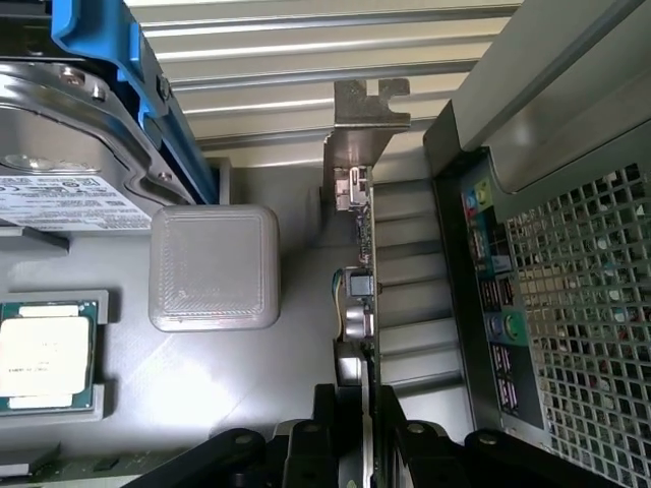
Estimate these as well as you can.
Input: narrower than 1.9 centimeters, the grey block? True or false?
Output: false
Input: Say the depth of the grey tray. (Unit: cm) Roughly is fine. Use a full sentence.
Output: The depth at the grey tray is 22 centimeters.
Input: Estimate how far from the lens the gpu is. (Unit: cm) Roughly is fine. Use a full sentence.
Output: Seen from the camera, the gpu lies at a depth of 13 centimeters.
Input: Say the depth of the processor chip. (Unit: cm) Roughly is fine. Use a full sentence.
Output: The distance between the lens and the processor chip is 20 centimeters.
